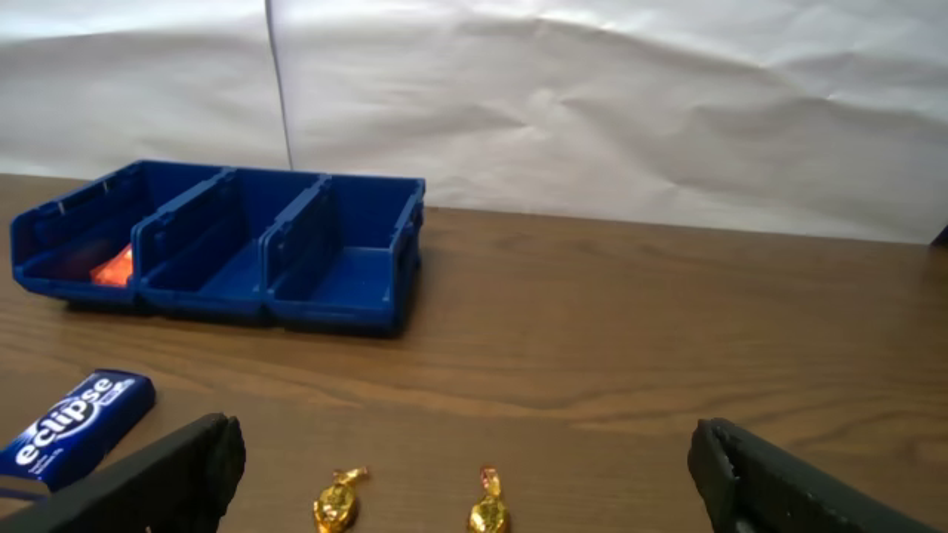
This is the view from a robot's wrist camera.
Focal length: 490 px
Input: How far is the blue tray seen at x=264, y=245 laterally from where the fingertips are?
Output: 15.7 cm left.
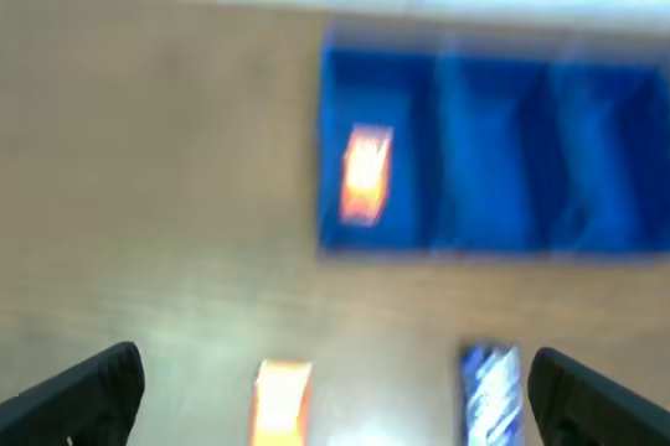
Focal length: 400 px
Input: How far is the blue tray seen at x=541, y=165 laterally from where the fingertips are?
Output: 16.3 cm right.
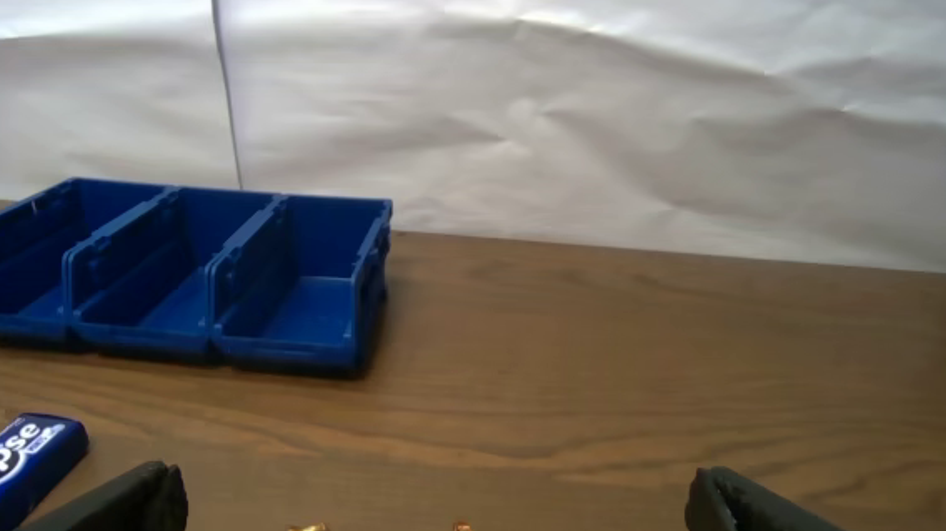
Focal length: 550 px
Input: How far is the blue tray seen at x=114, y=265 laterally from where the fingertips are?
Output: 24.5 cm left.
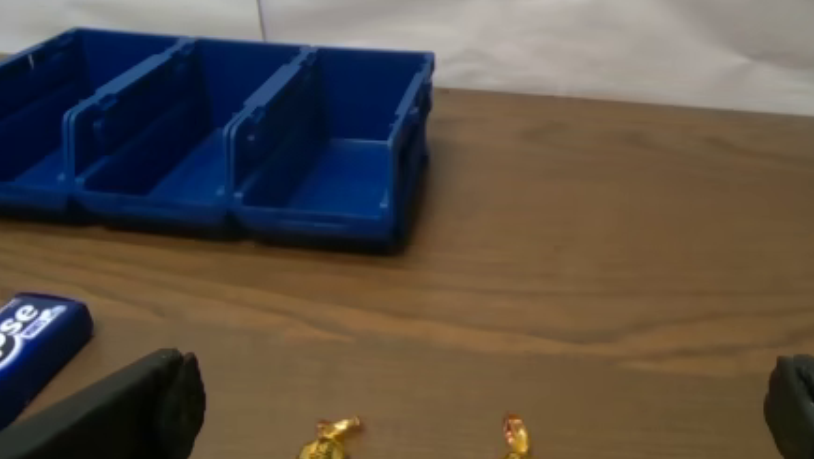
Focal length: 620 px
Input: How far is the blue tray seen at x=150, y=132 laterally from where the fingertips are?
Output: 24.3 cm left.
